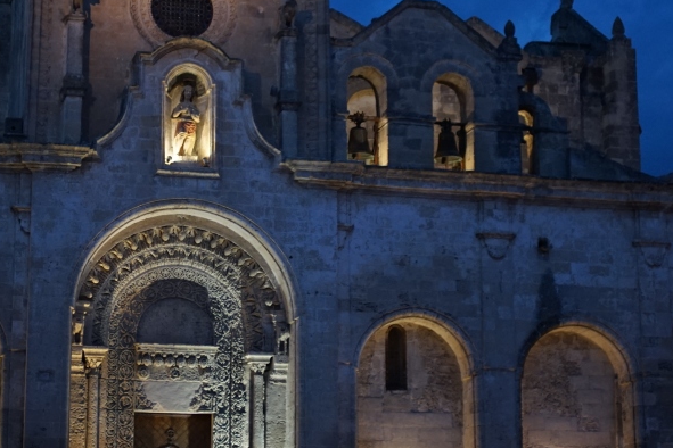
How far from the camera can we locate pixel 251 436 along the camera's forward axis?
83.9 ft

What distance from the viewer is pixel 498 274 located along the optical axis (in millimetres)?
26701

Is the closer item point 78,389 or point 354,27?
point 78,389

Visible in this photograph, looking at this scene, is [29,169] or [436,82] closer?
[29,169]

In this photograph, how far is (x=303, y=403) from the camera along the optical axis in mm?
24888

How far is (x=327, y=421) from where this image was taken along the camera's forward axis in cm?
2497

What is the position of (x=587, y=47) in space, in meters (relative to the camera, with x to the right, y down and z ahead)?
(5.88, -4.18, 34.19)

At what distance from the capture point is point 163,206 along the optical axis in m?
25.0

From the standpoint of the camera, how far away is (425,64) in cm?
2844

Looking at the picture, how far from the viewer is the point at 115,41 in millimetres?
26437

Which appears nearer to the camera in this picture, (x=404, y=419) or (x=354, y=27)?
(x=404, y=419)

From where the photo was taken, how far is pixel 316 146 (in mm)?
26573

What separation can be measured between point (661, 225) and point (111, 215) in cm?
1060

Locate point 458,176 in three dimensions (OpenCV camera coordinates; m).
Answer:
(2.23, -0.87, 26.43)

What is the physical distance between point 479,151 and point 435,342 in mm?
4062

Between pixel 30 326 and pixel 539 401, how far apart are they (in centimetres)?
973

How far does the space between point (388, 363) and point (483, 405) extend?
191 centimetres

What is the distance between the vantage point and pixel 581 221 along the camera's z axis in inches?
1079

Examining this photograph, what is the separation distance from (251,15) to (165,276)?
17.7 feet

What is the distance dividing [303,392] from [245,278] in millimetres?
2517

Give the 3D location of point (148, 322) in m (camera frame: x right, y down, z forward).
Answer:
(-3.44, 1.80, 25.81)
